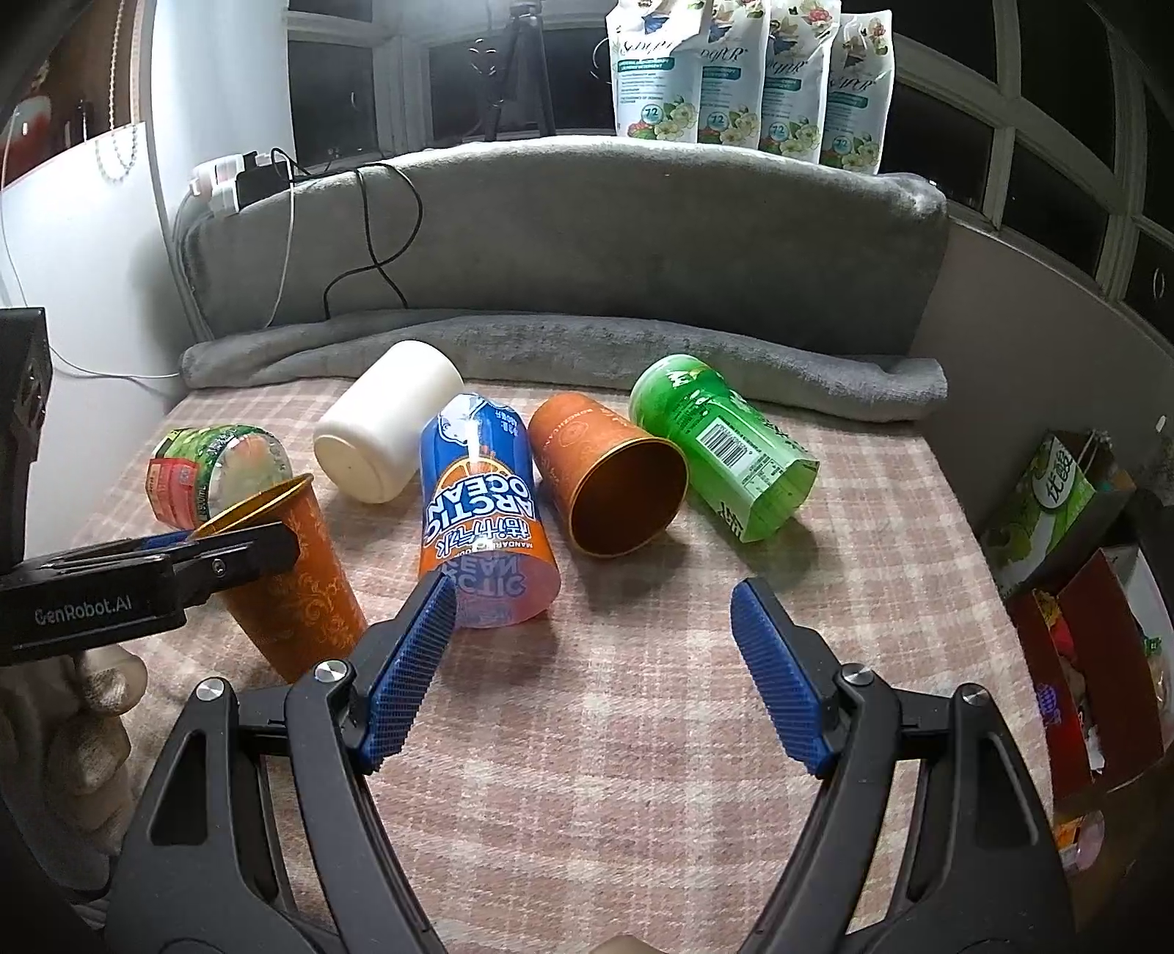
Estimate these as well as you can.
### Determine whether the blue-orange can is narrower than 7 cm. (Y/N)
Y.

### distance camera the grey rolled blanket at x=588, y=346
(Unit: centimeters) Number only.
35.1

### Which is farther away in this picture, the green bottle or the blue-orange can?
green bottle

